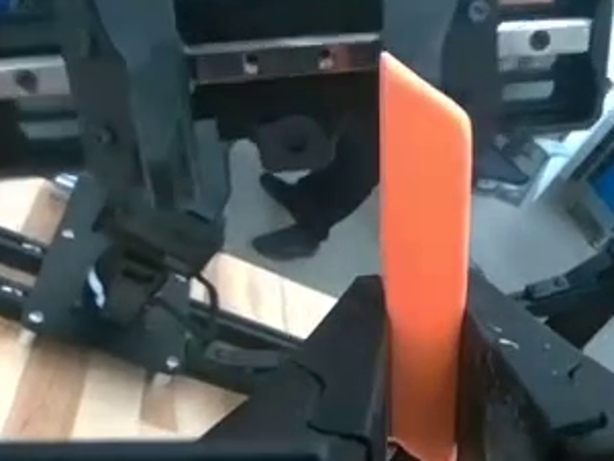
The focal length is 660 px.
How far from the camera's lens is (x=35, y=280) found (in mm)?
559

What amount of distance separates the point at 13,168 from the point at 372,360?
0.487 ft

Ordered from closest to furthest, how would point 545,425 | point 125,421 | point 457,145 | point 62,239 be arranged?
point 545,425 → point 457,145 → point 125,421 → point 62,239

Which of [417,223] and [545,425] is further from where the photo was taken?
[417,223]

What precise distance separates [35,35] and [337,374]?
0.14 m

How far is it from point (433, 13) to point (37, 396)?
1.404 feet

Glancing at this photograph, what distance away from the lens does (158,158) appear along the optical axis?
0.16 metres

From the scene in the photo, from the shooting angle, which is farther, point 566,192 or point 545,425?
point 566,192

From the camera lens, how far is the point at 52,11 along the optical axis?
168mm

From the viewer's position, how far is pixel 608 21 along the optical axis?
0.17 m

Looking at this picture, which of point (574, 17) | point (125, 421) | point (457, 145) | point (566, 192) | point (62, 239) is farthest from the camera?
point (566, 192)

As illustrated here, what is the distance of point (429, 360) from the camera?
0.296 feet

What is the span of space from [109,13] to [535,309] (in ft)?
1.64

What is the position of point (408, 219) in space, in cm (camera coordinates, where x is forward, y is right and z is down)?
(8.7, 1.4, -0.2)

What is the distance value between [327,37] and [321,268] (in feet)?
7.40

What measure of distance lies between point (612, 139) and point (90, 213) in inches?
158.79

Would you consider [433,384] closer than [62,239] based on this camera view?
Yes

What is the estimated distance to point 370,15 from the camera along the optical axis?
0.557 ft

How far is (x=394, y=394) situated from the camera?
91 mm

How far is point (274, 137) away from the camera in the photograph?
19.2 centimetres

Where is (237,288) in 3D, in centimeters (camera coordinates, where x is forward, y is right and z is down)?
(69.1, -6.9, 5.9)

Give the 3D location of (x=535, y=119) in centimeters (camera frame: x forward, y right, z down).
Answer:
(18.6, 6.6, -3.2)

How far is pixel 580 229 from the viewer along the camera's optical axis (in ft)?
13.76
